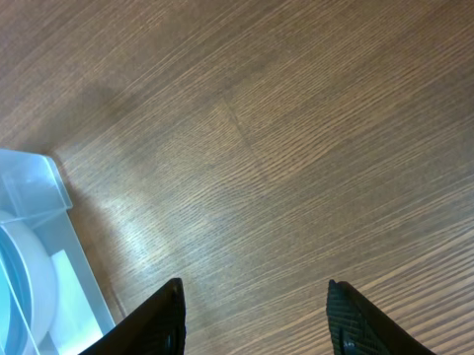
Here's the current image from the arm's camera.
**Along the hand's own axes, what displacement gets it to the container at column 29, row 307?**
224 millimetres to the left; 166 millimetres down; 148 millimetres forward

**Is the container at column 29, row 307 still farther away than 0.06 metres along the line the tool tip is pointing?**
yes

